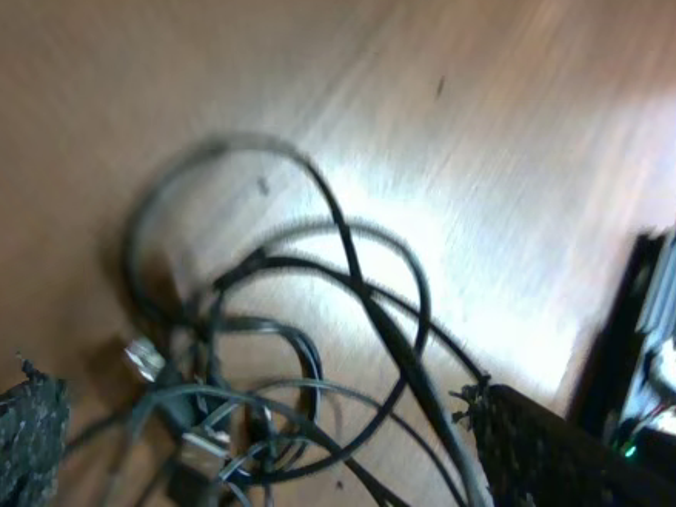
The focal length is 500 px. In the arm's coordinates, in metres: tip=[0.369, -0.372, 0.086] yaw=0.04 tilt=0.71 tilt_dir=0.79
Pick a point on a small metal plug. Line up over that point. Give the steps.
Small metal plug: at (145, 356)
Going straight down, the gripper lands at: (129, 322)
Gap right in the image: about 0.006 m
Gap up in the image: about -0.013 m
Image right, in the arm's axes = (cos(yaw), sin(yaw)) = (cos(0.04), sin(0.04)) = (0.999, 0.040)
Image up, in the arm's axes = (-sin(yaw), cos(yaw)) = (-0.040, 0.999)
Move = gap right * image right + gap up * image up = 0.006 * (0.999, 0.040) + (-0.013) * (-0.040, 0.999) = (0.007, -0.013) m
Target = tip + move = (0.369, -0.372) + (0.007, -0.013) = (0.376, -0.385) m
Length of the move = sqrt(0.007^2 + (-0.013)^2) = 0.015 m
Lined up to begin with (within 0.02 m)? 0.015 < 0.02, so yes
